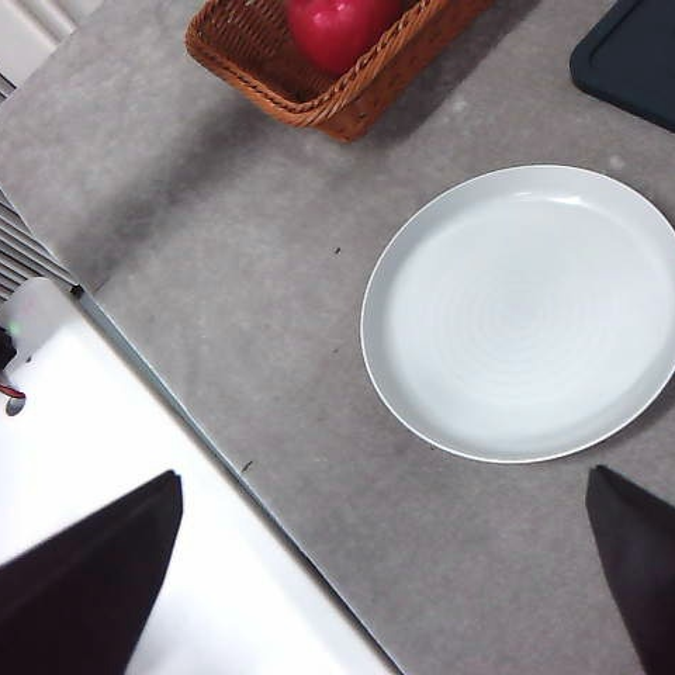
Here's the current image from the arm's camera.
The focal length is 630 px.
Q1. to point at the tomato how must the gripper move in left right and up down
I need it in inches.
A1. 1.2 in left, then 4.5 in up

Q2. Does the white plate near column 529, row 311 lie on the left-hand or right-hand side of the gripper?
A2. right

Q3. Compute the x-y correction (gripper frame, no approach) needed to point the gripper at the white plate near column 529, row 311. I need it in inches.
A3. 3.3 in right, then 1.9 in down

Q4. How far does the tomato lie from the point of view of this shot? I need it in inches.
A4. around 17.7 in

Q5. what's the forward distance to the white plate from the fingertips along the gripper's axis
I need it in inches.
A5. around 9.7 in

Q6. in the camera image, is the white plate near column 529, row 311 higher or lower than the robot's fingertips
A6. higher

